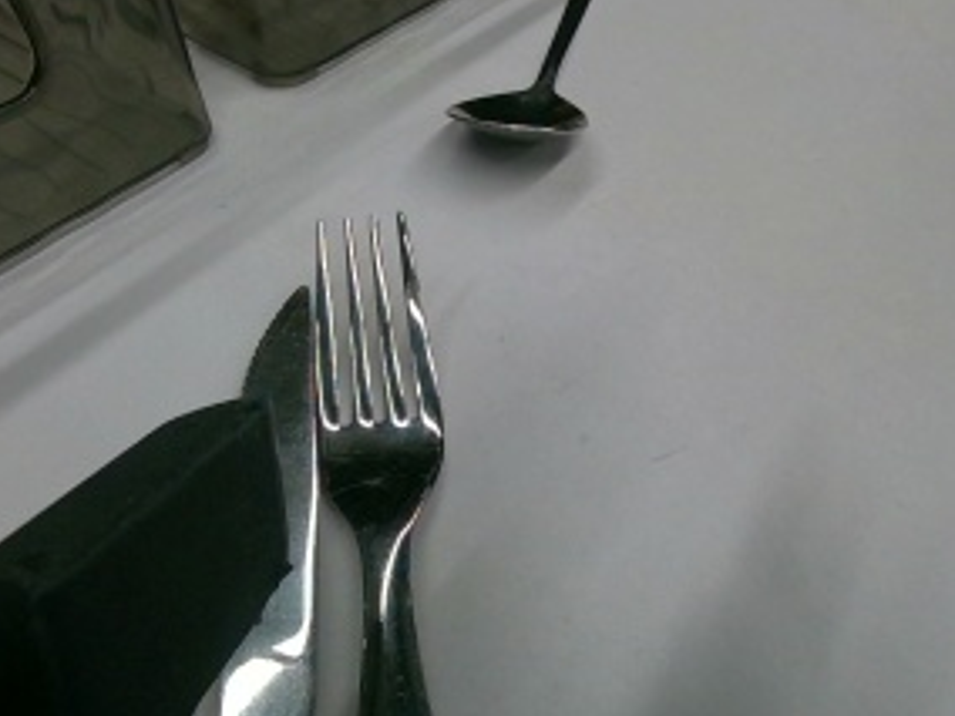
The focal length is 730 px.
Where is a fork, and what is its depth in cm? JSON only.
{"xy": [381, 415], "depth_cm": 14.2}
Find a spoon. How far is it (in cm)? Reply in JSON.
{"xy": [529, 112], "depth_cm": 19.3}
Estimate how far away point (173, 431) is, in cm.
7.4
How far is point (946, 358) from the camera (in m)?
0.170
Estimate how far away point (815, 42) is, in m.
0.254
